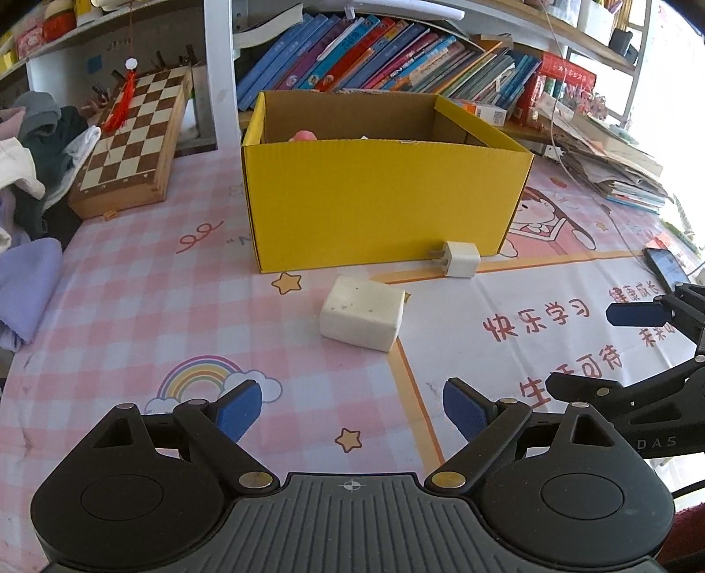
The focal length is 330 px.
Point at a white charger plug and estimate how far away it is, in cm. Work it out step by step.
Location: (458, 259)
Endpoints: (458, 277), (461, 242)
Size in pixels = √((461 - 458)² + (277 - 242)²) = 35 px
Actual size ≈ 3.2 cm
Depth = focal length × actual size / size in pixels = 330 × 3.2 / 35 = 30.2 cm
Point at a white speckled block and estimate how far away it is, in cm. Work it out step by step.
Location: (362, 318)
Endpoints: (323, 302), (401, 322)
Size in pixels = √((401 - 323)² + (322 - 302)²) = 81 px
Actual size ≈ 5.4 cm
Depth = focal length × actual size / size in pixels = 330 × 5.4 / 81 = 22.0 cm
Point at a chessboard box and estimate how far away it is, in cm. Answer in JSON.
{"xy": [132, 141], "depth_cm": 33.5}
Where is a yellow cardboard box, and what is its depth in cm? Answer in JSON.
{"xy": [379, 199], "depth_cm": 24.4}
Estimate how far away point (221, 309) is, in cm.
25.2
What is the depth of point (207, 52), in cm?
34.9
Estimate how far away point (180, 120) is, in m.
0.399
